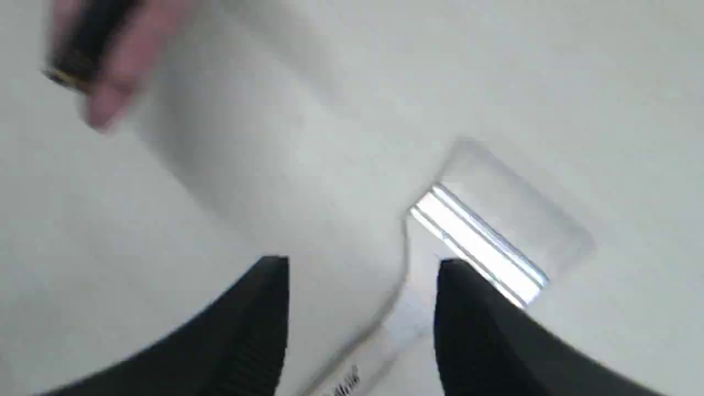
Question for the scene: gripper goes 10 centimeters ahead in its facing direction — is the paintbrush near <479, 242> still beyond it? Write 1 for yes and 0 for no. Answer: 1
